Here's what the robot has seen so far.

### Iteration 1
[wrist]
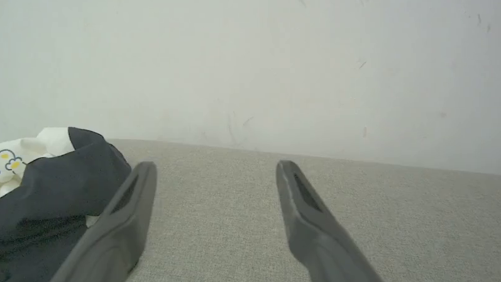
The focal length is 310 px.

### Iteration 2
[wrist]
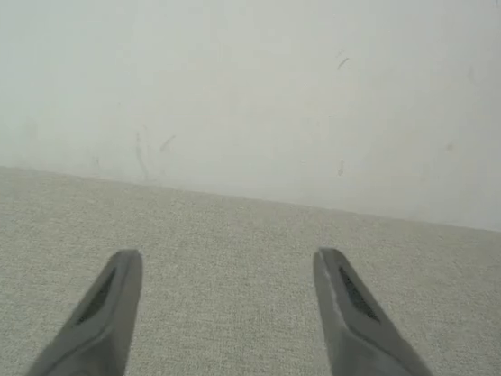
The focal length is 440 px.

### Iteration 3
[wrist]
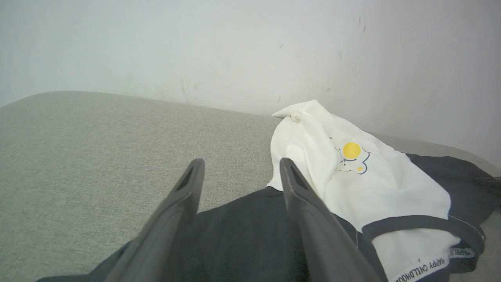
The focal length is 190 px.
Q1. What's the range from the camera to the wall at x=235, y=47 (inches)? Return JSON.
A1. {"result_in": 18.0}

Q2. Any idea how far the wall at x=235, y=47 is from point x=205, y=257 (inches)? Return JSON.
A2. {"result_in": 17.1}

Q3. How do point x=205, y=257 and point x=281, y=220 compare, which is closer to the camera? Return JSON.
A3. {"result": "point x=205, y=257"}

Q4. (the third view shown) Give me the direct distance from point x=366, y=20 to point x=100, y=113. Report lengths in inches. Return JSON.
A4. {"result_in": 22.0}

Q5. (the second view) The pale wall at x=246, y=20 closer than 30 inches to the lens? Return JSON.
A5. {"result": true}

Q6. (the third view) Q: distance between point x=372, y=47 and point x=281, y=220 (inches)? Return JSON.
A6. {"result_in": 18.9}

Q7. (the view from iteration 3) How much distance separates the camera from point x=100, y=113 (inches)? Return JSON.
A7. {"result_in": 12.2}

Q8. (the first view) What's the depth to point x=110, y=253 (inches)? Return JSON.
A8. {"result_in": 2.8}

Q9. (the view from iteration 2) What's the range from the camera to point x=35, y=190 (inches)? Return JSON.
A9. {"result_in": 15.9}

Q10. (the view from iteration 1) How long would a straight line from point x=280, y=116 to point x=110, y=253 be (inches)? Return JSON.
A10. {"result_in": 21.8}

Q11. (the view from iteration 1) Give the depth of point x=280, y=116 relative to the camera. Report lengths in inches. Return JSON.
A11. {"result_in": 24.1}

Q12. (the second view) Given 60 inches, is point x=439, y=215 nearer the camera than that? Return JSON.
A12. {"result": true}

